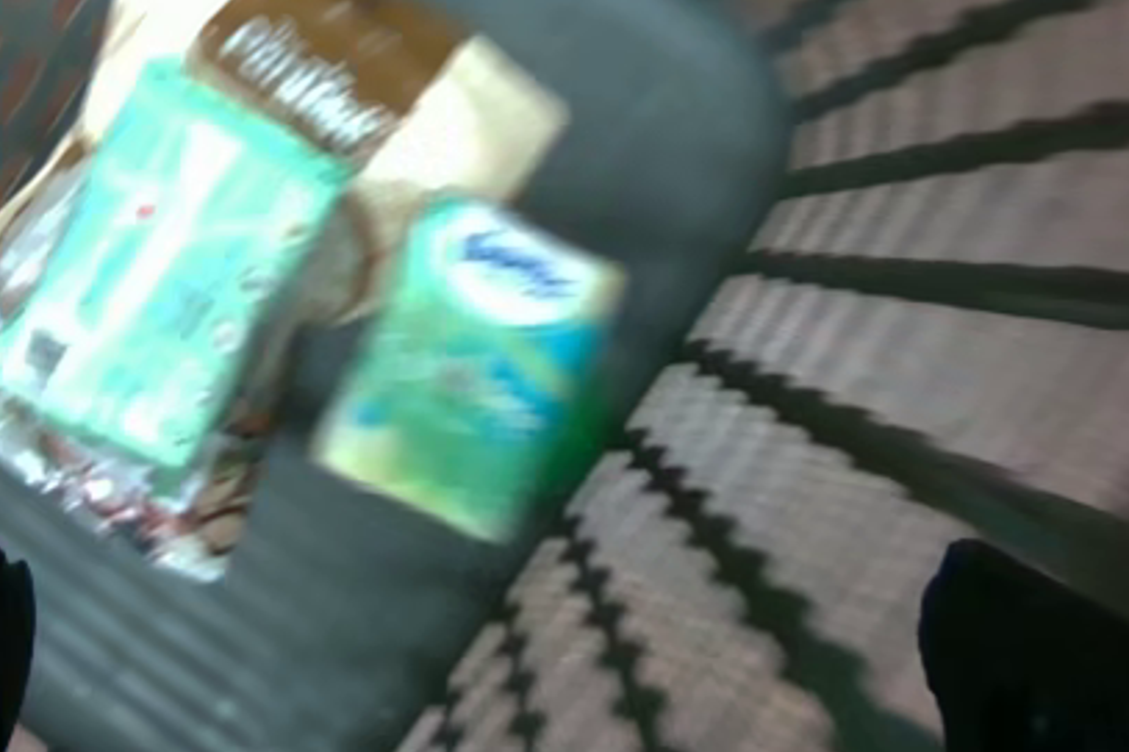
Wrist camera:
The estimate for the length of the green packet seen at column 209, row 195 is one hundred nineteen millimetres.
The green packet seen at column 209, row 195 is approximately sixty-nine millimetres in width.
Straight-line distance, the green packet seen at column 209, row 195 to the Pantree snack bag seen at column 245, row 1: sixty-six millimetres.
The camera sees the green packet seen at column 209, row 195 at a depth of two hundred eighty-five millimetres.
